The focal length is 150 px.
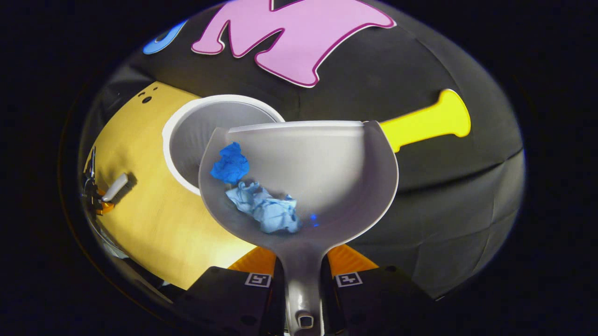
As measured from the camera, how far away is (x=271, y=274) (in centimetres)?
7.6

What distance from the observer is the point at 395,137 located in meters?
0.24

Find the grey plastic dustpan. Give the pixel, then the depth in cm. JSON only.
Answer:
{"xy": [327, 172], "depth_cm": 17.4}

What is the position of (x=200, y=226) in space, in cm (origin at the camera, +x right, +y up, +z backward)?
(-25.9, -16.3, -30.2)

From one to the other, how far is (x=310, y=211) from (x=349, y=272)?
93 millimetres

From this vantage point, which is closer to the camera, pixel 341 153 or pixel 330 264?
pixel 330 264

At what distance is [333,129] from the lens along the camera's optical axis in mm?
175

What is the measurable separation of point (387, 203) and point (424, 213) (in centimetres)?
44.7

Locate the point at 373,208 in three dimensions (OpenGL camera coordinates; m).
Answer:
(0.074, -0.042, -0.135)

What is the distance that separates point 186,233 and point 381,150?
46.4 centimetres

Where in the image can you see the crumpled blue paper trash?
(254, 196)

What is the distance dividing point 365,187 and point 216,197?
169 mm

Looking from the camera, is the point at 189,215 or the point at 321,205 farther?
the point at 189,215

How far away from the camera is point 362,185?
0.17m

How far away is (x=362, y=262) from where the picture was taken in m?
0.08

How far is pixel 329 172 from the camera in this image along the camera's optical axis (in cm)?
17.4

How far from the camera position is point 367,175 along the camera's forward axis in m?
0.17

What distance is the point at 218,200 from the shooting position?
139 mm
